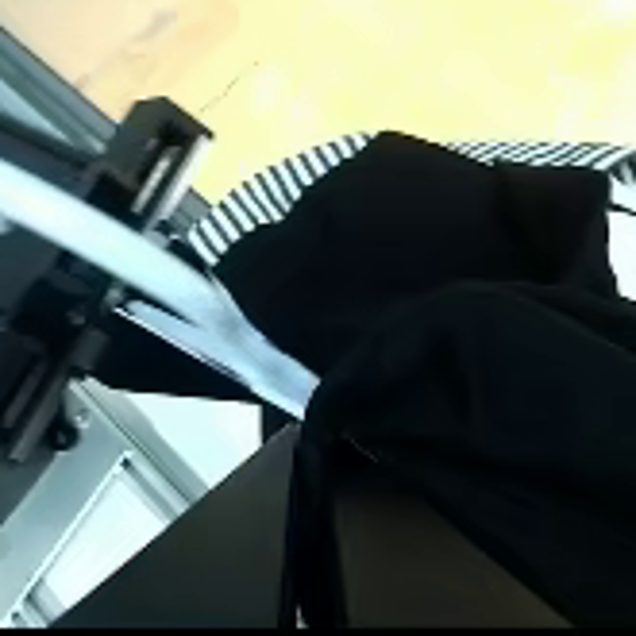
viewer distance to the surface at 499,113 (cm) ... 53.2
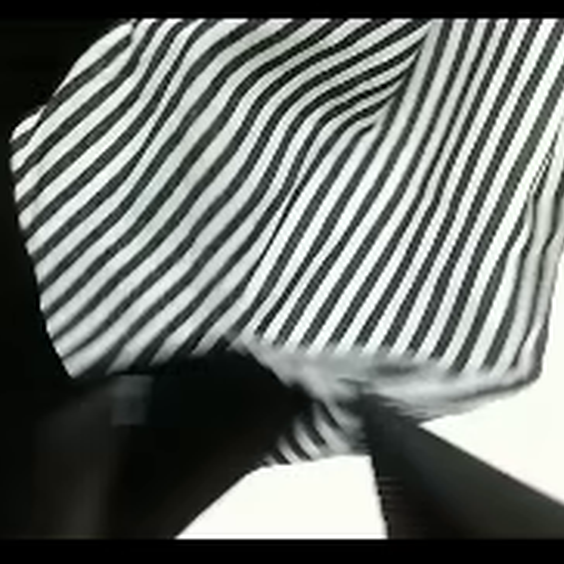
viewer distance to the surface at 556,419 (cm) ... 32.7
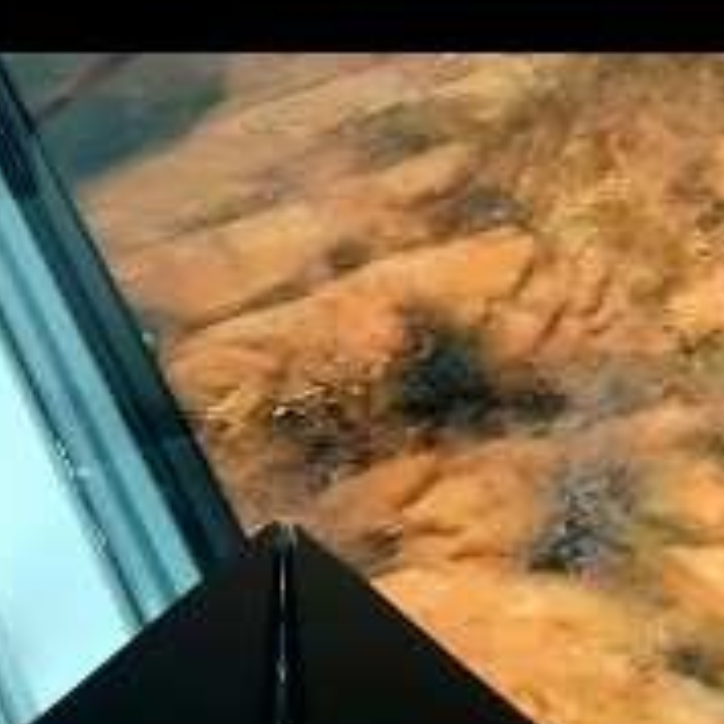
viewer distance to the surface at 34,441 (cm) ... 52.7
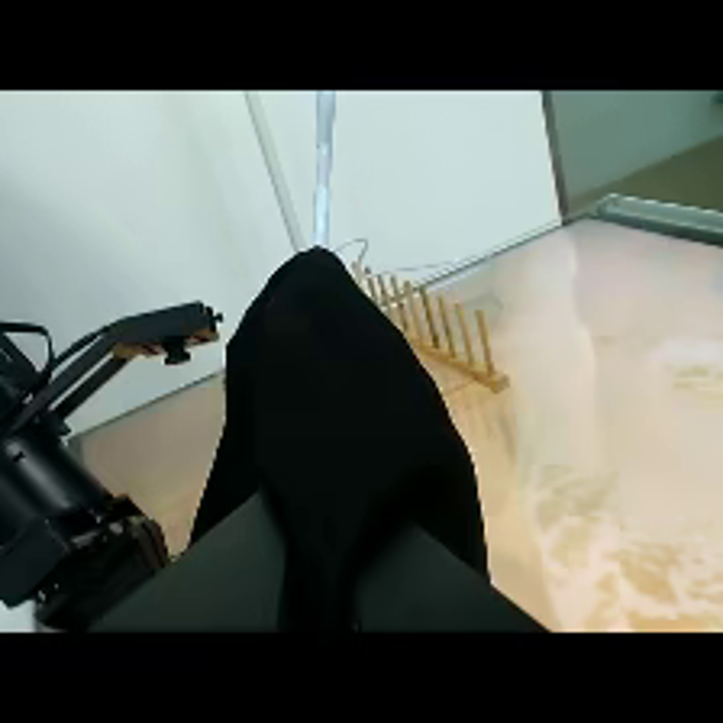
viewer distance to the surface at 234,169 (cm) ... 115.9
